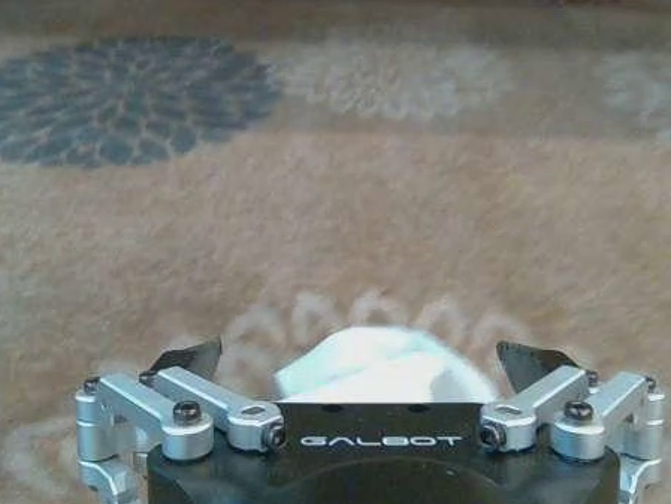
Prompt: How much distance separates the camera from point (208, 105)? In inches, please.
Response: about 26.0 in

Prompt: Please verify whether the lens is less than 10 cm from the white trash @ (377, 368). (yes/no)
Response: no

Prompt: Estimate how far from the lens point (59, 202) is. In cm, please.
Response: about 50.1 cm

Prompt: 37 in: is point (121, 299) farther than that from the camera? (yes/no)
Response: no

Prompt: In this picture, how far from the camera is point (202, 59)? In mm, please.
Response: about 767 mm

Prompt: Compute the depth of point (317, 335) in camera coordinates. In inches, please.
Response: about 15.5 in

